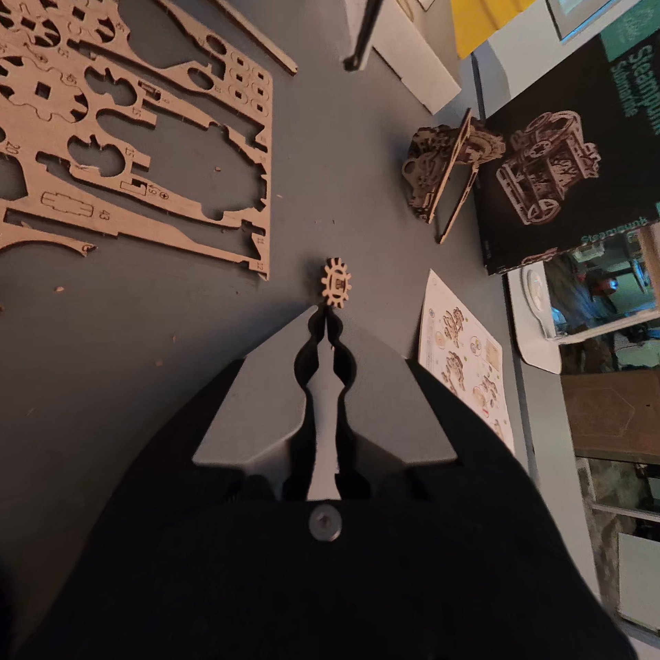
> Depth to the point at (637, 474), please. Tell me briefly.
I'd say 171.5 inches.
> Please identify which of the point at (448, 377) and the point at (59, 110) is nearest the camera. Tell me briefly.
It looks like the point at (59, 110) is nearer.
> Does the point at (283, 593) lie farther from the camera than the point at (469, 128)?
Nope
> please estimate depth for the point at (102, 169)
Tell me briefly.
Close to 4.2 inches.
